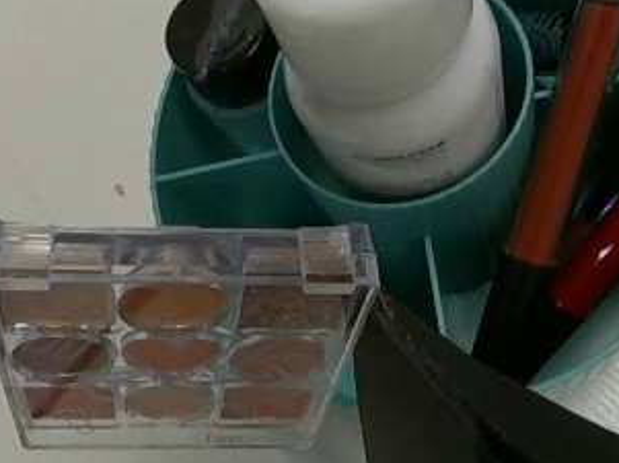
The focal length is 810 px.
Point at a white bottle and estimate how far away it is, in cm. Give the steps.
Position in the image: (404, 147)
Edge pixels: (318, 145), (500, 73)
Size in the image = √((500 − 318)² + (145 − 73)²) = 196 px
Physical size ≈ 3.9 cm
Distance from the camera = focal length × physical size ÷ size in the image = 810 × 3.9 ÷ 196 = 16.1 cm
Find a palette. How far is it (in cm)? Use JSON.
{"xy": [134, 336], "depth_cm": 14.0}
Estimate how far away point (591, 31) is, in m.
0.185
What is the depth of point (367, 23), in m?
0.126
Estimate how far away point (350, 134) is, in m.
0.160
